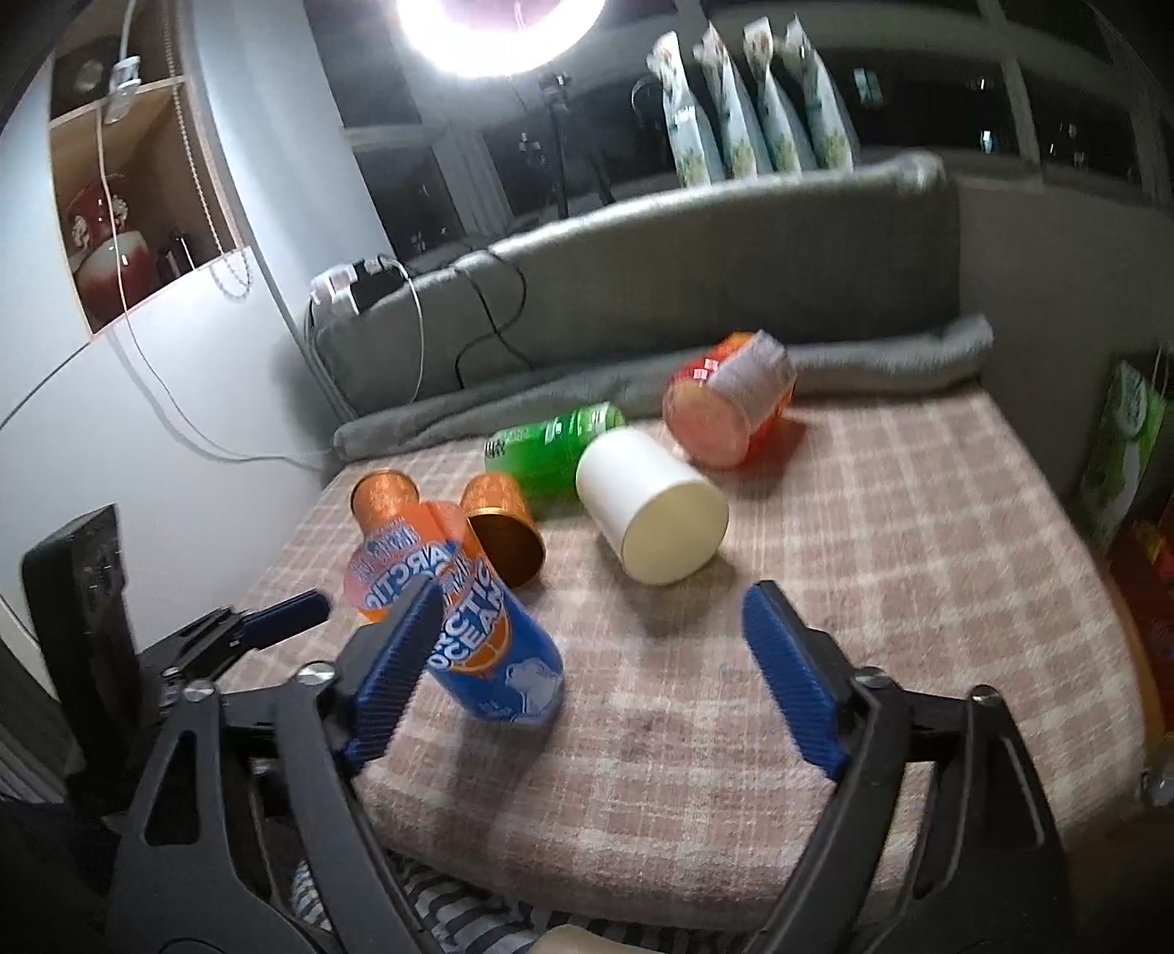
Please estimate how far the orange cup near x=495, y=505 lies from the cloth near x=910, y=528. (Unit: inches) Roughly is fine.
11

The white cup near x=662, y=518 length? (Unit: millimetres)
110

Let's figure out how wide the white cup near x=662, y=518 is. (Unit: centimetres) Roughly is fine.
7

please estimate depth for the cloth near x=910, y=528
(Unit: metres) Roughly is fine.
0.24

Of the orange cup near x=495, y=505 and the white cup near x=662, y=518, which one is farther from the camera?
orange cup

